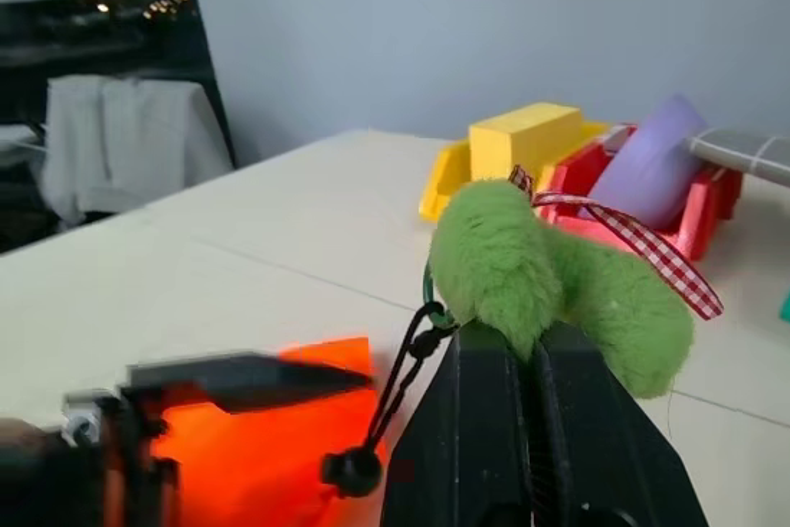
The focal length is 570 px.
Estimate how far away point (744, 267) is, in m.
0.422
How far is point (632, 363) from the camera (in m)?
0.112
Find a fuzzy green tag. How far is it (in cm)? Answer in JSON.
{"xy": [554, 281], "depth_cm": 9.8}
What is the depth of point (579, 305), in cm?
11.7
